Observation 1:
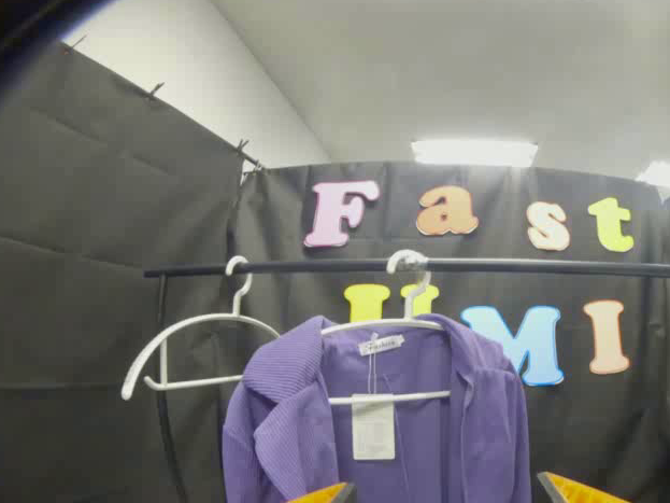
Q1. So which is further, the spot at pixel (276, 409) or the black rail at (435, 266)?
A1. The black rail at (435, 266).

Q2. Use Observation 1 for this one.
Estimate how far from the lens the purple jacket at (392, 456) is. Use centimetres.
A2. 33.6 centimetres.

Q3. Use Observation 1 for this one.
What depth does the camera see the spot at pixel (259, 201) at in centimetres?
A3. 157.4 centimetres.

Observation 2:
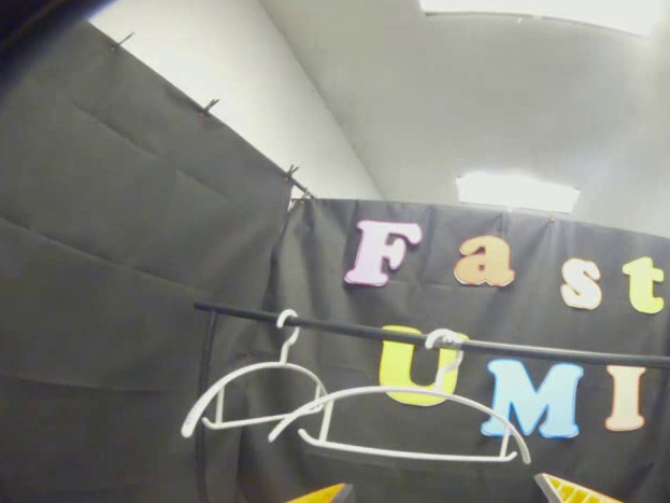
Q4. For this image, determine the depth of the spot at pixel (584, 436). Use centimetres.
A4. 76.9 centimetres.

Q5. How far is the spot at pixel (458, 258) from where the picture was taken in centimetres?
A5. 136.4 centimetres.

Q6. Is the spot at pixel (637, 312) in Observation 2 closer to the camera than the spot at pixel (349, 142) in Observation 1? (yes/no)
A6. Yes.

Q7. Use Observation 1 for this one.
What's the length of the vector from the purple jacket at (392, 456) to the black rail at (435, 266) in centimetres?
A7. 27.3 centimetres.

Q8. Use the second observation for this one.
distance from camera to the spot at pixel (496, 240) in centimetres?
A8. 135.3 centimetres.

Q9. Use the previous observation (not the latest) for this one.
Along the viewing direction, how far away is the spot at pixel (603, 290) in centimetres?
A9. 98.0 centimetres.

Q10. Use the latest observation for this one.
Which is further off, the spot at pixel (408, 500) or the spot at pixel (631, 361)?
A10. The spot at pixel (408, 500).

